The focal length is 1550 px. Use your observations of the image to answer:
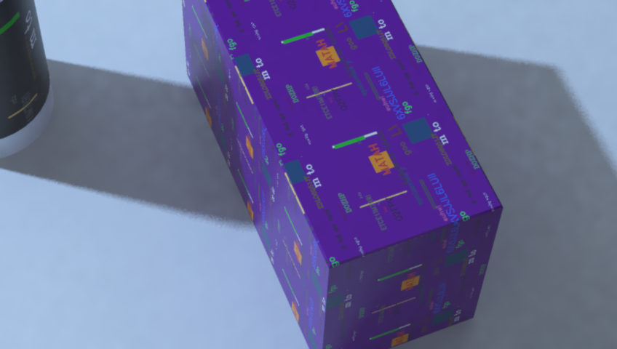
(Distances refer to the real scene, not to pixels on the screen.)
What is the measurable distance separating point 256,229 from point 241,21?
0.103 metres

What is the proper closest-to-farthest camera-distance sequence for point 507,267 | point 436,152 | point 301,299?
point 436,152 → point 301,299 → point 507,267

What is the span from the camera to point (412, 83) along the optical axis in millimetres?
599

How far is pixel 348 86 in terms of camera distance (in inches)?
23.51

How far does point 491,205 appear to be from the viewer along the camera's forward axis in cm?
57.2

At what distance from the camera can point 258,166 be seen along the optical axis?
62.1 centimetres

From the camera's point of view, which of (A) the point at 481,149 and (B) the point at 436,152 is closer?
(B) the point at 436,152

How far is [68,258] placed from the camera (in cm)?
66.3

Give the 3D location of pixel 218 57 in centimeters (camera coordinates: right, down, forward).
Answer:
(-3.6, -4.7, 62.7)

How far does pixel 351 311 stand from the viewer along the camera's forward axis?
59.7 cm

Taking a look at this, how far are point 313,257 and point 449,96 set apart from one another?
0.534 ft

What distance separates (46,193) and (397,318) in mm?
169

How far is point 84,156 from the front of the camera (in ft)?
2.260

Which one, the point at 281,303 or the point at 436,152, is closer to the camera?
the point at 436,152

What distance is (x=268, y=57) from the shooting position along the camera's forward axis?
603 mm

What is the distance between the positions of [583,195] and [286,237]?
150mm

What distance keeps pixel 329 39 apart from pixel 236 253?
0.365 ft

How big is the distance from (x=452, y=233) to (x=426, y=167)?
0.087 feet

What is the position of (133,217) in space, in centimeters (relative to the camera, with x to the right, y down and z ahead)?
(-7.6, 1.9, 67.4)

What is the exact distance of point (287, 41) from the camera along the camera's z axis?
0.607 metres

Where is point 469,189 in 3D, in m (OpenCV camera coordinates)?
(0.060, 0.006, 0.575)

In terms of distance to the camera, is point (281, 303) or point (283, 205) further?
point (281, 303)

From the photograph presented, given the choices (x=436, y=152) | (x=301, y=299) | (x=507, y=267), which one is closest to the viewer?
(x=436, y=152)
